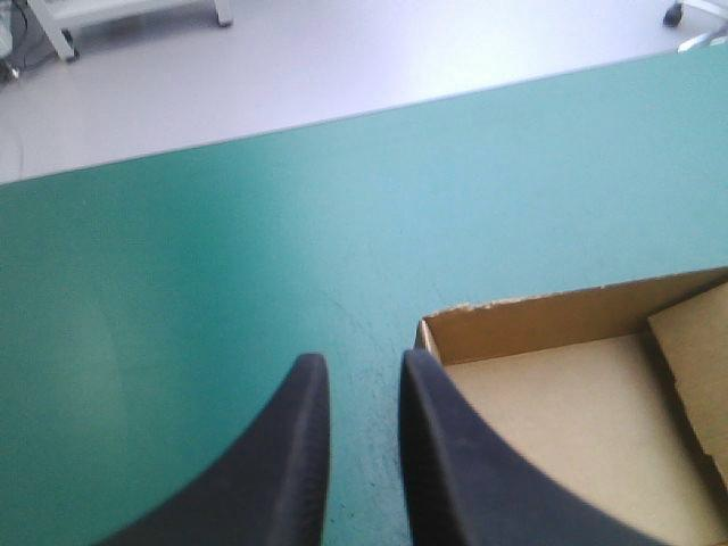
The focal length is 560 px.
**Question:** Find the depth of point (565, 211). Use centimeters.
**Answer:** 60.3 cm or so.

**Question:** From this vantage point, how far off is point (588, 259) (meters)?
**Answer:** I'd estimate 0.571 m.

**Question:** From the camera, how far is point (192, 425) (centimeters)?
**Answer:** It's 50.2 cm away.

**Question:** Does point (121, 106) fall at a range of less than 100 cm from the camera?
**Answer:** No

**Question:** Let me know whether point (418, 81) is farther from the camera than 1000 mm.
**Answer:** Yes

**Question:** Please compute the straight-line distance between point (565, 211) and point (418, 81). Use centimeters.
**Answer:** About 121.3 cm.

